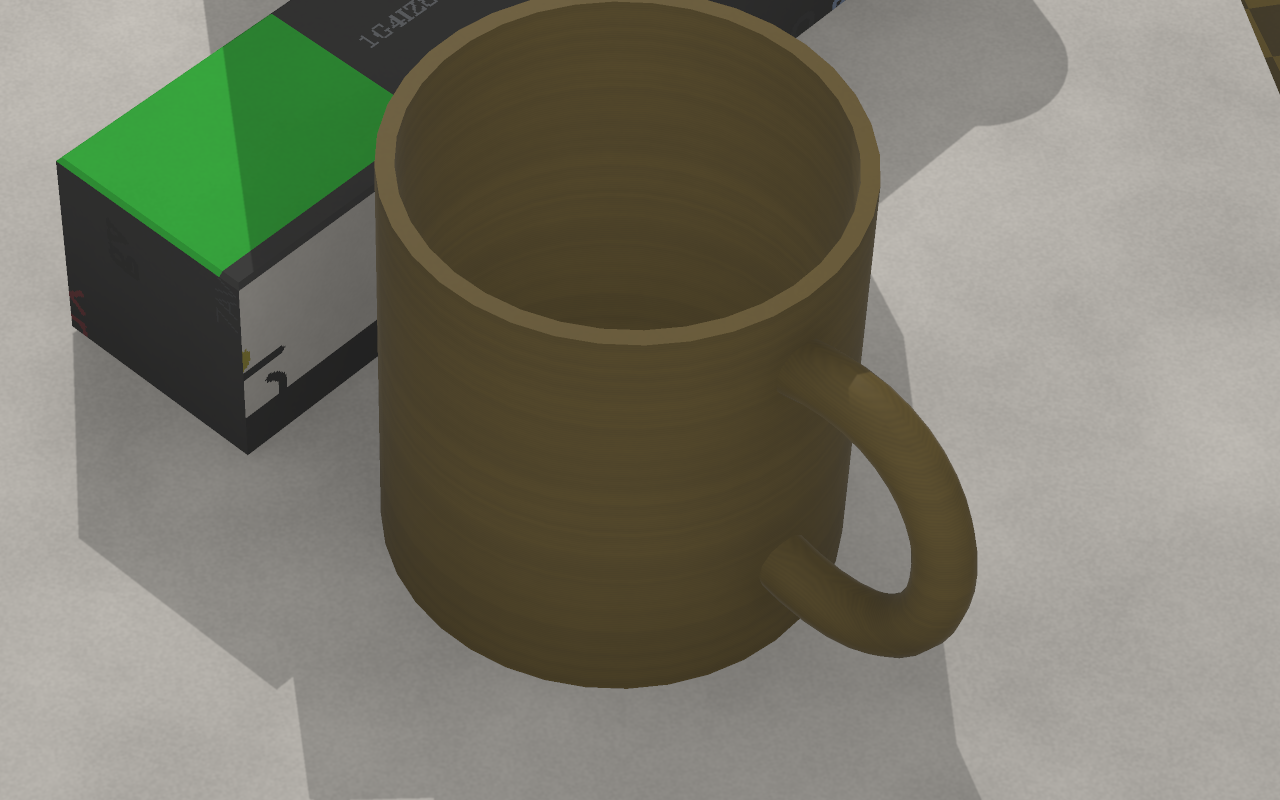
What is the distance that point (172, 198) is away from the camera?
0.666 m

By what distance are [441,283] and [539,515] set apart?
0.146ft

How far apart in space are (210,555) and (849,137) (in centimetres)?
12.8

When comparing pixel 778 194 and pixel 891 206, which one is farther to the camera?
pixel 891 206

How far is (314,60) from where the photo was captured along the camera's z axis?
68.9 centimetres

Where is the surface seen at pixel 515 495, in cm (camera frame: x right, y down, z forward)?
(-1.9, 1.5, 62.4)

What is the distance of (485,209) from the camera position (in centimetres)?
66.6

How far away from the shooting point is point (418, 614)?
66.2 centimetres

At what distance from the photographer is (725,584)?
0.641 m

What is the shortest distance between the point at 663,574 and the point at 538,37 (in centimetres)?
8.7

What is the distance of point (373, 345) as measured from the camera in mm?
696

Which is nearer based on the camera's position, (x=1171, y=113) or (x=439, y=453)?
(x=439, y=453)

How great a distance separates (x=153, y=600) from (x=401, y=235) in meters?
0.090

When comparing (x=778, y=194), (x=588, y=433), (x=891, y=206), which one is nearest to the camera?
(x=588, y=433)

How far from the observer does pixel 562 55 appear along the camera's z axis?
25.57 inches

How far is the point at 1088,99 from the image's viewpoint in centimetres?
74.9

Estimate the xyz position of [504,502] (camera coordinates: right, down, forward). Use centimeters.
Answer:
(-2.1, 1.6, 62.6)
